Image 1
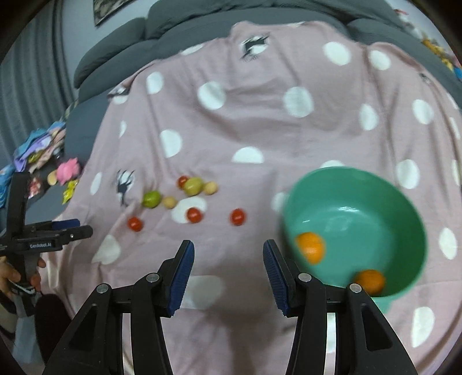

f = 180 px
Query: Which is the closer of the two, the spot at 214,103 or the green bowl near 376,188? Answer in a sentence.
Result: Between the spot at 214,103 and the green bowl near 376,188, the one that comes first in depth is the green bowl near 376,188.
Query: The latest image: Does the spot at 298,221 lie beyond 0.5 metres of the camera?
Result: No
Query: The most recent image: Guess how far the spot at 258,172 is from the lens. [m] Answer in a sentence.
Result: In camera coordinates, the spot at 258,172 has a depth of 0.351 metres.
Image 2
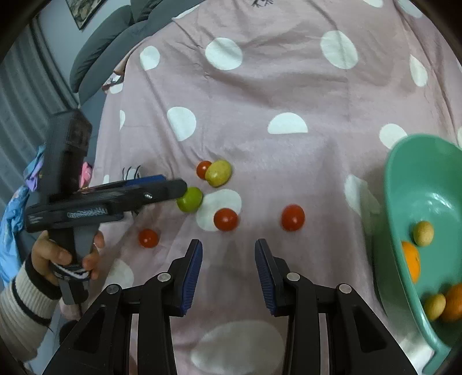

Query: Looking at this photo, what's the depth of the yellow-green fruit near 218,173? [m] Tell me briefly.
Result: The depth of the yellow-green fruit near 218,173 is 0.254 metres.
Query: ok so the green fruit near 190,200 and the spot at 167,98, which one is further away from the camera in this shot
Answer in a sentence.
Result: Comparing the spot at 167,98 and the green fruit near 190,200, the more distant object is the spot at 167,98.
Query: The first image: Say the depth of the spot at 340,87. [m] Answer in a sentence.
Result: The spot at 340,87 has a depth from the camera of 0.292 metres.
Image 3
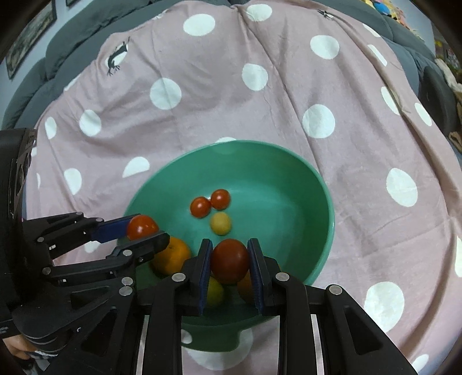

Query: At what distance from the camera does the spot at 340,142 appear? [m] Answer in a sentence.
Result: From where the picture was taken, the spot at 340,142 is about 0.257 metres away.
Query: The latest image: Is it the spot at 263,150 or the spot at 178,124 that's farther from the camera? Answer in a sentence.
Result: Seen from the camera, of the spot at 263,150 and the spot at 178,124 the further one is the spot at 178,124.
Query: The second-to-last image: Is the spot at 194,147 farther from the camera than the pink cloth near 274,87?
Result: Yes
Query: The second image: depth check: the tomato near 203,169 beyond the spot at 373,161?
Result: Yes
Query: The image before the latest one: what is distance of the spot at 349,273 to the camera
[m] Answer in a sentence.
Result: The estimated depth of the spot at 349,273 from the camera is 0.102 metres.
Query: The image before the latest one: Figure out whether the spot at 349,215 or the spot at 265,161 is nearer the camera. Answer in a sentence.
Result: Of the spot at 349,215 and the spot at 265,161, the one nearer the lens is the spot at 349,215.
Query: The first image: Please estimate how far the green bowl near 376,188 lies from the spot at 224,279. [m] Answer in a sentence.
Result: The green bowl near 376,188 and the spot at 224,279 are 0.264 metres apart.
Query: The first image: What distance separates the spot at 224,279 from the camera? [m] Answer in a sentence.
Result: From the lens, the spot at 224,279 is about 0.199 metres away.
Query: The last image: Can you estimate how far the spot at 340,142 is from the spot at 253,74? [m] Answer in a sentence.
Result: The vector from the spot at 253,74 to the spot at 340,142 has a length of 0.234 metres.
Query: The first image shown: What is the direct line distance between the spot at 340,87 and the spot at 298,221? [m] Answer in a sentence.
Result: The distance from the spot at 340,87 to the spot at 298,221 is 0.331 metres.
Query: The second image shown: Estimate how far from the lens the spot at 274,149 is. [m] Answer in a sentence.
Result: The range from the camera to the spot at 274,149 is 0.249 metres.
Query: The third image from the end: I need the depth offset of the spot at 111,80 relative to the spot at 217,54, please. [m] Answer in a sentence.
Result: Taking the spot at 217,54 as the reference, the spot at 111,80 is farther away by 0.217 metres.
